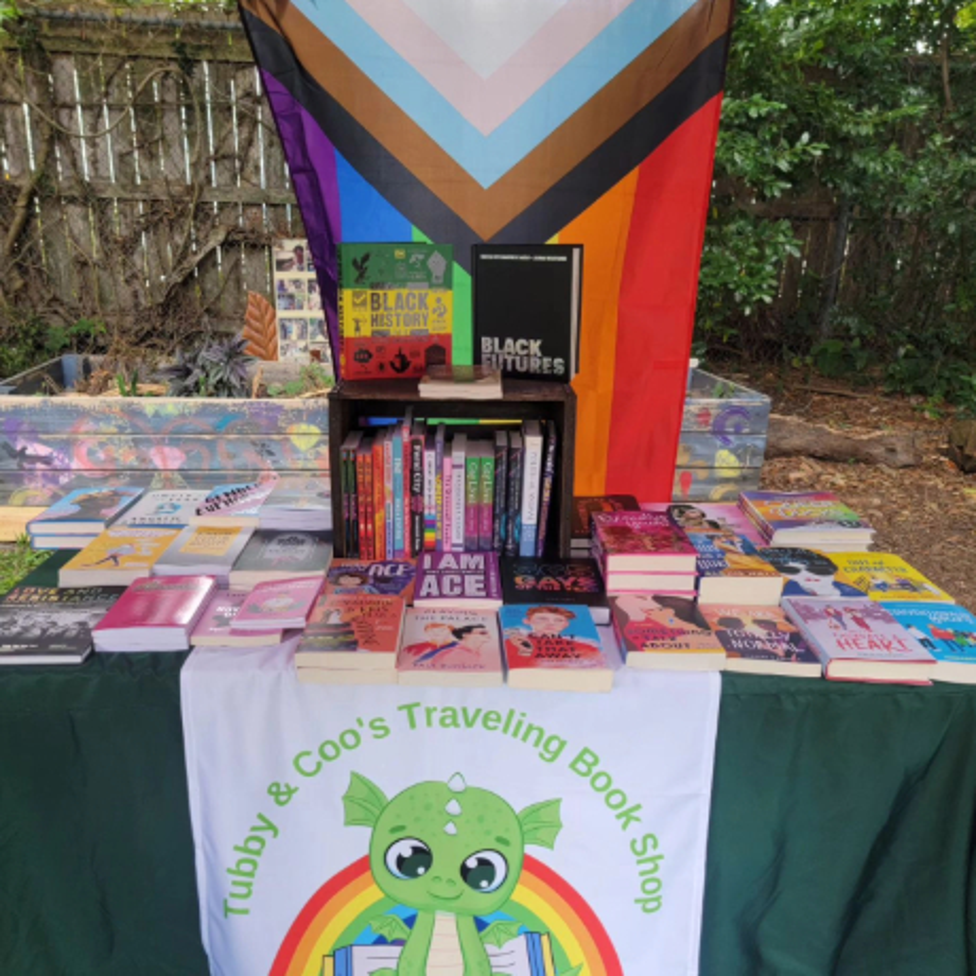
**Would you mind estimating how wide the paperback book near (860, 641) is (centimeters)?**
approximately 13.1 cm

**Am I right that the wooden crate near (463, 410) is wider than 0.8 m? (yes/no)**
no

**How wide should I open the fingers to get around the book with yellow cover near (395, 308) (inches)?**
approximately 7.9 in

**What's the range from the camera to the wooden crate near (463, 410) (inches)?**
approximately 90.2 in

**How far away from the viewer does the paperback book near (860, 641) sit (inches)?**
approximately 78.5 in

